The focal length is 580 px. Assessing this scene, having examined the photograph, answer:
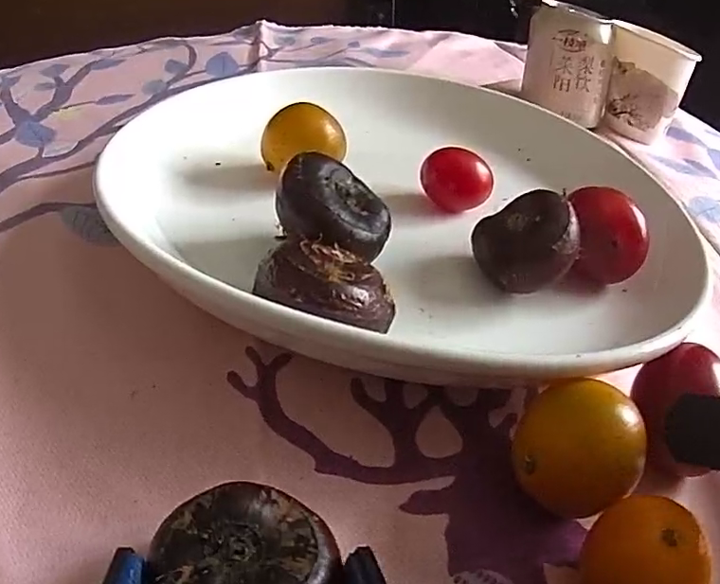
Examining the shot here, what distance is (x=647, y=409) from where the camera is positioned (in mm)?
158

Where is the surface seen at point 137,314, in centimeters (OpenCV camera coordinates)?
(-7.6, 0.6, 19.0)

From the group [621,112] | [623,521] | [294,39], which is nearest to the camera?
[623,521]

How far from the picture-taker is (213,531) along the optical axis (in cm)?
10.7

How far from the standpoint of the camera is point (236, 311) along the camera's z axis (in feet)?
0.483

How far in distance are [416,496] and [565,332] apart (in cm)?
8.7

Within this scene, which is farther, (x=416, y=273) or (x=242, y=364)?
(x=416, y=273)

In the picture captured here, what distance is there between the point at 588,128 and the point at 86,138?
0.345 metres

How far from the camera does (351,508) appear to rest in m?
0.141

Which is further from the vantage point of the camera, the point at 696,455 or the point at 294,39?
the point at 294,39

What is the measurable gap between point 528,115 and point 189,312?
0.765 ft

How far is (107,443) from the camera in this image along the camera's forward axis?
14.7 cm

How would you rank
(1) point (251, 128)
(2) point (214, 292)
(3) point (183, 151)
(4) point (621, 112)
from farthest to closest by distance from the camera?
(4) point (621, 112), (1) point (251, 128), (3) point (183, 151), (2) point (214, 292)

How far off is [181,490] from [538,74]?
0.380 meters

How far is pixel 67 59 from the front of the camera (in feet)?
1.444

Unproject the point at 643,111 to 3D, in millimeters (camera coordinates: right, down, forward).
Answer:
(218, -145, 393)

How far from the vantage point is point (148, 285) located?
0.203 meters

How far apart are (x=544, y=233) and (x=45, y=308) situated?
0.178 m

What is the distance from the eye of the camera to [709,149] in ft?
1.364

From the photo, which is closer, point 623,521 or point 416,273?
point 623,521

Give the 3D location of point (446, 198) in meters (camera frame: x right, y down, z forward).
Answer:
(0.038, -0.041, 0.248)

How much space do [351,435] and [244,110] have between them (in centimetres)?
20.3

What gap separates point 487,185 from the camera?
0.249 meters
